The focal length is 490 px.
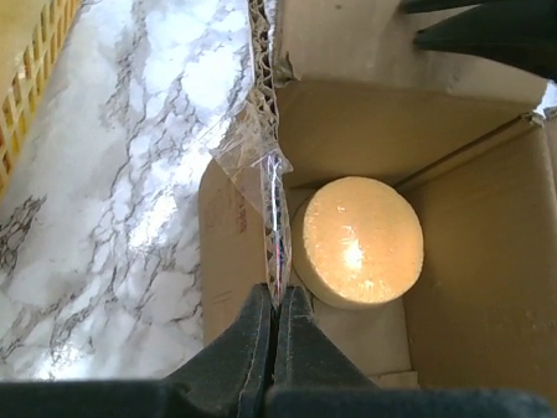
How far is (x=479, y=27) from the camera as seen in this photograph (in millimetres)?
209

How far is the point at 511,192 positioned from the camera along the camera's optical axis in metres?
0.311

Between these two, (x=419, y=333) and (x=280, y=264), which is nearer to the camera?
(x=280, y=264)

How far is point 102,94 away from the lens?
40.6cm

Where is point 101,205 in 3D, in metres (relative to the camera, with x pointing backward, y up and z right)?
(-0.384, 0.003, -0.137)

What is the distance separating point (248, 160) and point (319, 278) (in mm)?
223

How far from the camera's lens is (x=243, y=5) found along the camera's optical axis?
469mm

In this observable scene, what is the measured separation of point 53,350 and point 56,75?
215 mm

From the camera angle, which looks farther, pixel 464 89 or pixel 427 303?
pixel 427 303

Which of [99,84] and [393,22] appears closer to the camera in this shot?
[393,22]

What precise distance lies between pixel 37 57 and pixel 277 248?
0.892ft

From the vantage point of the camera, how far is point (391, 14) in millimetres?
243

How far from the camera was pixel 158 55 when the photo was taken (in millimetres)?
430

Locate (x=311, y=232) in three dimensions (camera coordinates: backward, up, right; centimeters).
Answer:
(-36.3, -1.8, 2.5)

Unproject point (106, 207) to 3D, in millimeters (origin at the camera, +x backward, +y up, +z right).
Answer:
(-385, 1, -134)

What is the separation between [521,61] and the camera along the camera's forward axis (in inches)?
7.67

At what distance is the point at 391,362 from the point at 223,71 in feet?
0.976

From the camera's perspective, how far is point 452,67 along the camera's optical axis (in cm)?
25.8

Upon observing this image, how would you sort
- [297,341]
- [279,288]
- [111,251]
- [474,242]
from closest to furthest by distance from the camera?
[297,341]
[279,288]
[474,242]
[111,251]

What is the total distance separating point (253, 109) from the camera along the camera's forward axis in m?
0.149

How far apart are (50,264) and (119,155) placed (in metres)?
0.100

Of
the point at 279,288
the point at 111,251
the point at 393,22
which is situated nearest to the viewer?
the point at 279,288

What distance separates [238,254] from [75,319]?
17.6 cm
